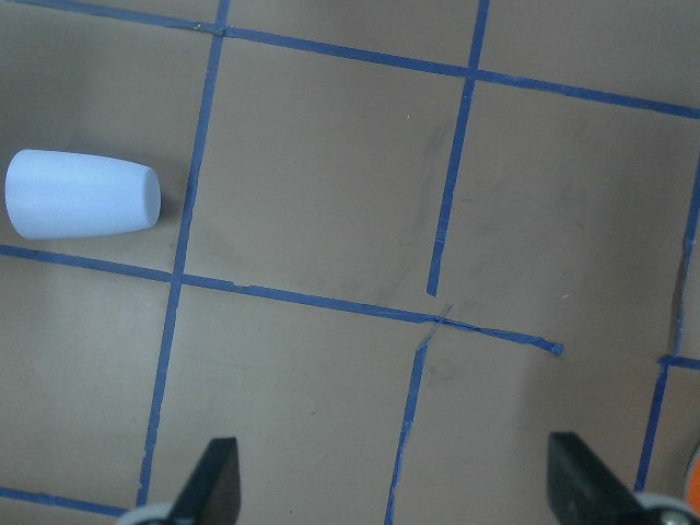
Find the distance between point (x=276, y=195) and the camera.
49.1 cm
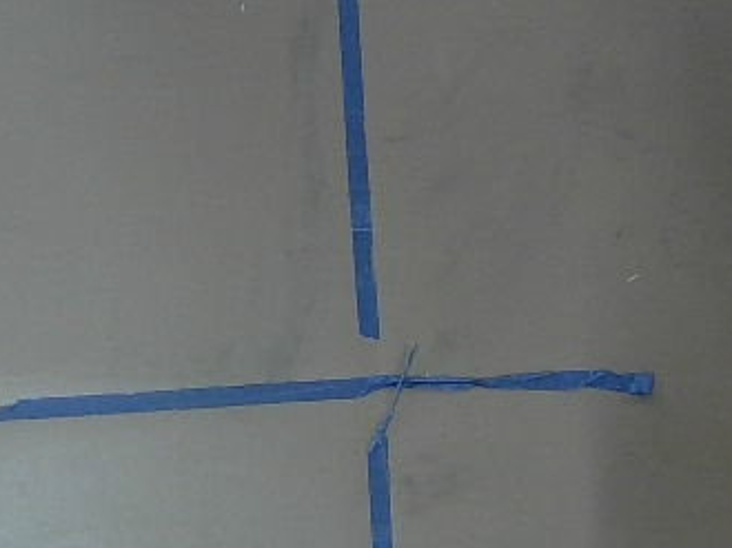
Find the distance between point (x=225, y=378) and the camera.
50.2 cm
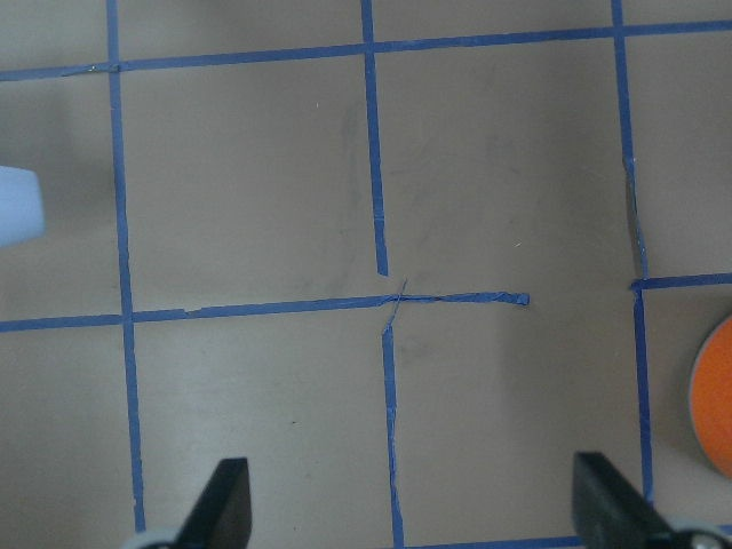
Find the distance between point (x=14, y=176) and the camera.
43.8 cm
